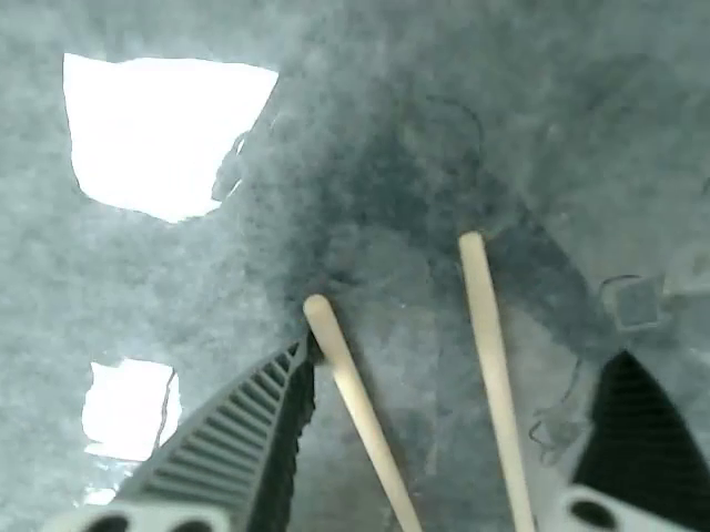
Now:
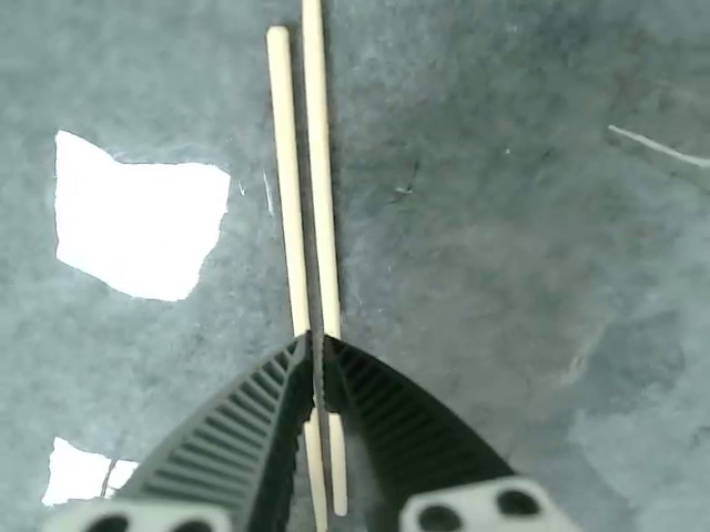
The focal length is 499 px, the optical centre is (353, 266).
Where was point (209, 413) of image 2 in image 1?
on the gripper
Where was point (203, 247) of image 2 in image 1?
[235, 129]
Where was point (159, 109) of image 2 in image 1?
out of view
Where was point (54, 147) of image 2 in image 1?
out of view
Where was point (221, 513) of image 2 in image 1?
on the gripper
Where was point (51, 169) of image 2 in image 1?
out of view
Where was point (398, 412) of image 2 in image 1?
on the gripper
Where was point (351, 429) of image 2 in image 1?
on the gripper
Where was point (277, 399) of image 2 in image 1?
on the gripper
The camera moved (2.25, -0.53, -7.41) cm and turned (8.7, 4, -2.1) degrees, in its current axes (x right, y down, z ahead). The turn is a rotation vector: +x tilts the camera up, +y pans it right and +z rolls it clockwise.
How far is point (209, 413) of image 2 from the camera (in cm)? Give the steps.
Match in image 1: it moves with the camera, so can't triangulate
Estimated depth ≈ 9.7 cm
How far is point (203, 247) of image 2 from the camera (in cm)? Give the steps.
Match in image 1: (235, 129)
Lens distortion: small
Without the rotation = (235, 129) rotated by (-8.7, -4, 2.1) degrees = (205, 201)
Shift in y = 201 - 247 = -46 px
Pixels from centre = 201 - 266 = -65 px
Depth = (focal length × move down - pixels from centre × move ahead) / shift = (499 × (-0.53) - (-65) × (-7.41)) / (-46) = (-264.47 - 481.65) / (-46) = -746.12 / (-46) = 16.2 cm
